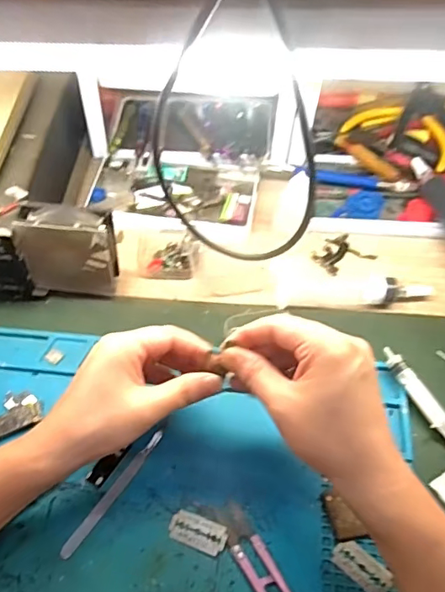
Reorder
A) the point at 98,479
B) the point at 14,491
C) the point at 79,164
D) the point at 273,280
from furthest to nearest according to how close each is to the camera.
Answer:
the point at 79,164 > the point at 273,280 > the point at 98,479 > the point at 14,491

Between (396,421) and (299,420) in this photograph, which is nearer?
(299,420)

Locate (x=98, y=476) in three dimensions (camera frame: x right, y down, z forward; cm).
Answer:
(-9.7, 14.0, 36.6)

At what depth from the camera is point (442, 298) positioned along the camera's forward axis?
0.502 meters

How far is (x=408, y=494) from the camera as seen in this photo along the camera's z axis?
285 millimetres

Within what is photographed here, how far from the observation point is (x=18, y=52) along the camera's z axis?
475 mm

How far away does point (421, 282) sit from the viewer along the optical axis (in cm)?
51.0

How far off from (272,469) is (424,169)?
354mm

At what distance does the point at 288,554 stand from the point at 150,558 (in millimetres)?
100

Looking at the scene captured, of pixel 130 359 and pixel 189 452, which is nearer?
pixel 130 359

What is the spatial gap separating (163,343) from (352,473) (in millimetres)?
148

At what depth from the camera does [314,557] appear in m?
0.341

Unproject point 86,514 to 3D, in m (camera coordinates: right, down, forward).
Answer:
(-0.103, 0.165, 0.349)

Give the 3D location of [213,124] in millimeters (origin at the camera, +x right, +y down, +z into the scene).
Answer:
(-15, -195, 633)

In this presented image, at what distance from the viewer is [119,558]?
1.088ft

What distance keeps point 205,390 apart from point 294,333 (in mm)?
75

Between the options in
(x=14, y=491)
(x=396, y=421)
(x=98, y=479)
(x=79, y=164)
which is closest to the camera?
(x=14, y=491)

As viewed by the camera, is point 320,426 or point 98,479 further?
point 98,479

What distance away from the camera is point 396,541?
0.279 metres

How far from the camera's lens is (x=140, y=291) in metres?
0.488

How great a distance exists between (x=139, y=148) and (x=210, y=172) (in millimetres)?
84

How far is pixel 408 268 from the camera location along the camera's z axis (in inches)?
20.56

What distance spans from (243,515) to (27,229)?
291 millimetres
